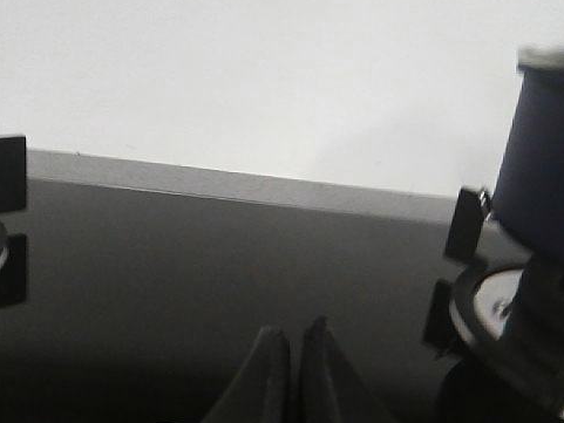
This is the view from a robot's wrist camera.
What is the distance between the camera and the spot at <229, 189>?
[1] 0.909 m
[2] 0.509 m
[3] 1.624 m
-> [2]
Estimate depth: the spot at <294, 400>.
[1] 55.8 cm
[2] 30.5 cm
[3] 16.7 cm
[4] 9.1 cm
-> [3]
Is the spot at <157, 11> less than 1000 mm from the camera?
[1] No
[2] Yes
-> [2]
